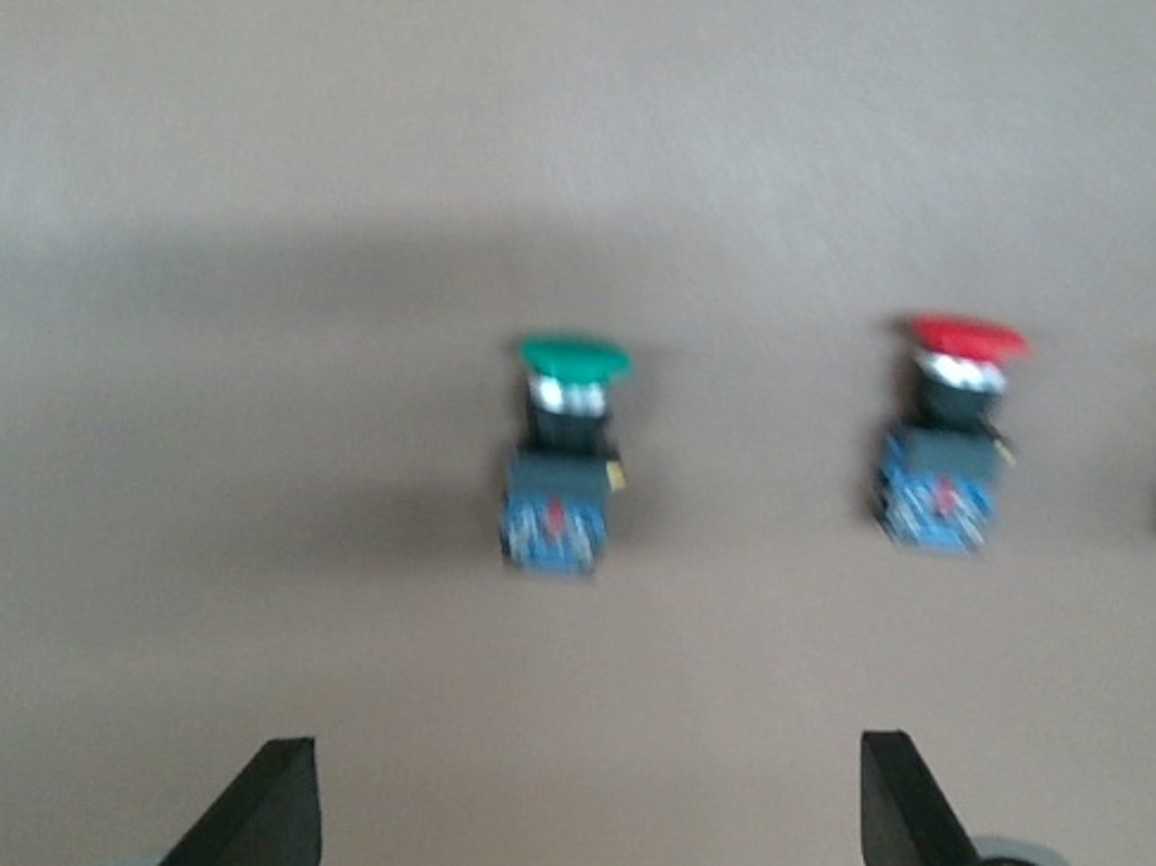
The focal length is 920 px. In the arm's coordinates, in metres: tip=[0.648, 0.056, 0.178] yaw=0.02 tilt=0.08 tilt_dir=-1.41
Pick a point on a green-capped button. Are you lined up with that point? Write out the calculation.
Green-capped button: at (567, 358)
Where the gripper would land: (608, 505)
Offset right in the picture ≈ -0.013 m
Offset up in the picture ≈ 0.049 m
Picture right, in the arm's axes = (cos(yaw), sin(yaw)) = (cos(0.02), sin(0.02)) = (1.000, 0.020)
Picture up, in the arm's axes = (-sin(yaw), cos(yaw)) = (-0.020, 1.000)
Move = offset right · picture right + offset up · picture up = -0.013 · (1.000, 0.020) + 0.049 · (-0.020, 1.000) = (-0.014, 0.049) m
Target = tip + move = (0.648, 0.056) + (-0.014, 0.049) = (0.634, 0.105) m
Distance to move = √((-0.014)² + 0.049²) = 0.051 m
Lined up (within 0.02 m)? 0.051 ≥ 0.02, so no
